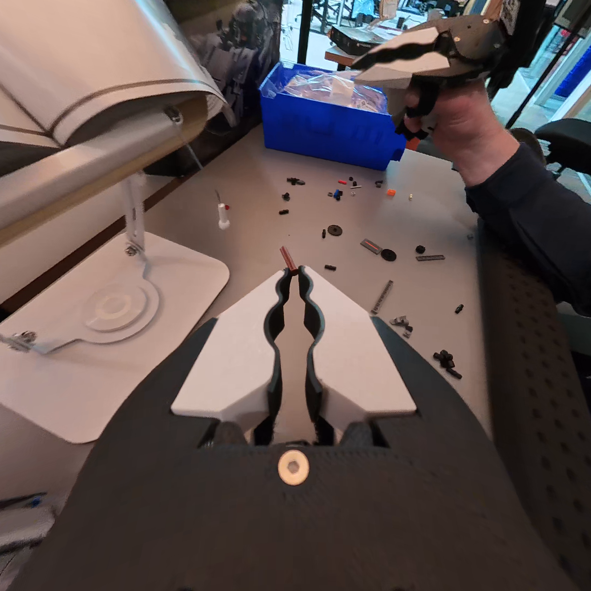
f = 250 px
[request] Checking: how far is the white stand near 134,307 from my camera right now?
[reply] 270 millimetres
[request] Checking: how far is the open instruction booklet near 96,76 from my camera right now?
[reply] 132 millimetres
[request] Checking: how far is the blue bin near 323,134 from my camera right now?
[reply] 489 millimetres
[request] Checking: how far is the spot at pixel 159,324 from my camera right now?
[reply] 271 millimetres
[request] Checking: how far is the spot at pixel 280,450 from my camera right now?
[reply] 52 millimetres
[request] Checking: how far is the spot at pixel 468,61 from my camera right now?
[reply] 271 millimetres
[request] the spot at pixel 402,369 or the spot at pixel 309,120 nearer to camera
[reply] the spot at pixel 402,369
